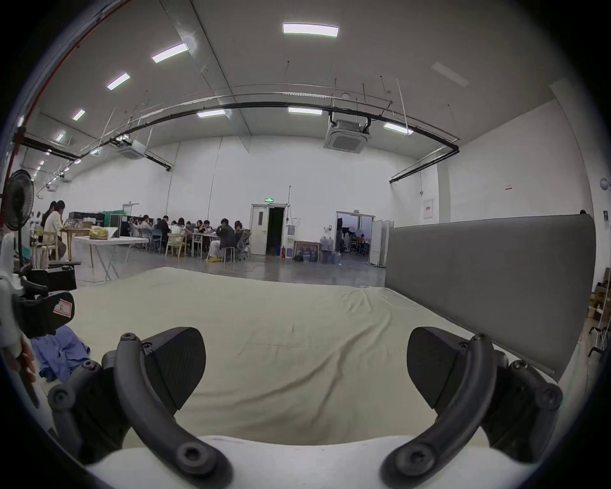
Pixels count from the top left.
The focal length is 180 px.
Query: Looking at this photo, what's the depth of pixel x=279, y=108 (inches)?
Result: 207.8 inches
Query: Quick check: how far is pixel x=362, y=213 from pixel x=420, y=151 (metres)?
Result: 4.375 metres
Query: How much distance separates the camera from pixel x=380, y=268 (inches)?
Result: 254.1 inches
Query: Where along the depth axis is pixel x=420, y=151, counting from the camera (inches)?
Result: 265.1 inches
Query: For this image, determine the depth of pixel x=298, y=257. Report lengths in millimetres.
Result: 6829 millimetres
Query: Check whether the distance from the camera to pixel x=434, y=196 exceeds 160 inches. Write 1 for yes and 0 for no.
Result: 1
